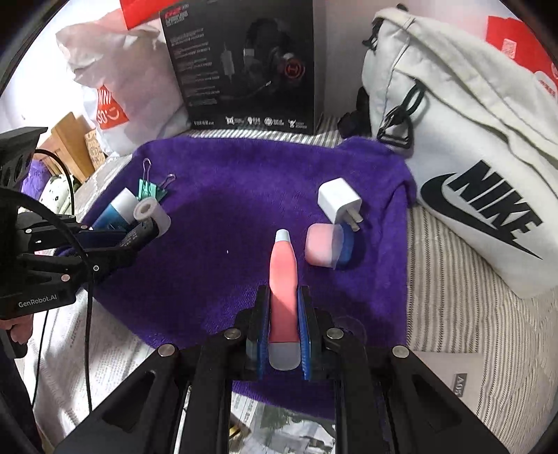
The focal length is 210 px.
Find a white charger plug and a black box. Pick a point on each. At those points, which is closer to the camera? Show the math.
White charger plug: at (340, 202), depth ≈ 16.3 cm
Black box: at (248, 62), depth ≈ 19.9 cm
Compare the depths: 16.3 < 19.9
Closer to the camera: white charger plug
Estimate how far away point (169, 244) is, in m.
0.184
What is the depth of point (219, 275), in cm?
16.4
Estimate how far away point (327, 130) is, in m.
0.285
